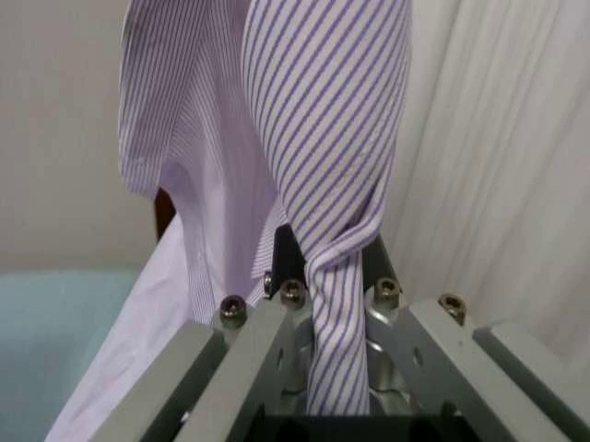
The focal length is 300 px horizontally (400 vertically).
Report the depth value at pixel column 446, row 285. 477 millimetres
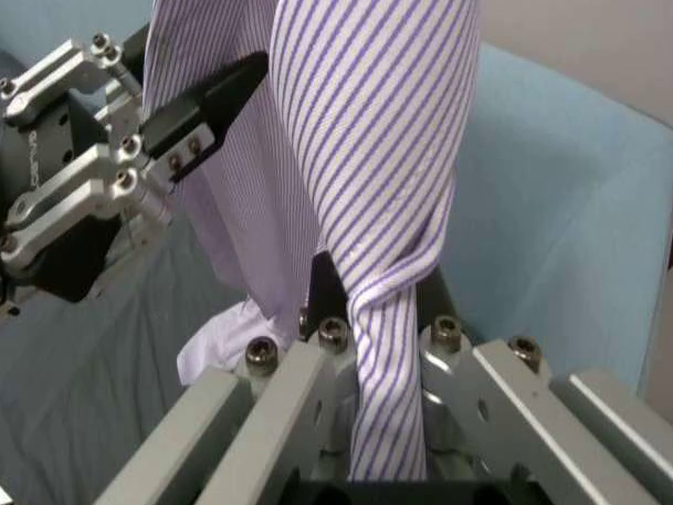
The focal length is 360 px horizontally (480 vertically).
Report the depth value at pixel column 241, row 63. 198 millimetres
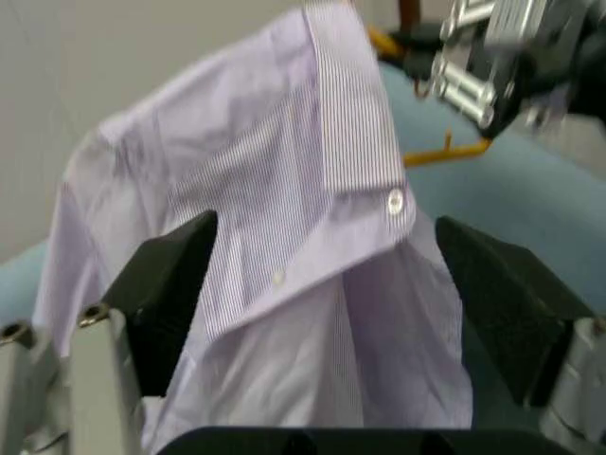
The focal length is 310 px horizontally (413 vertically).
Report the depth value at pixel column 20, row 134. 520 millimetres
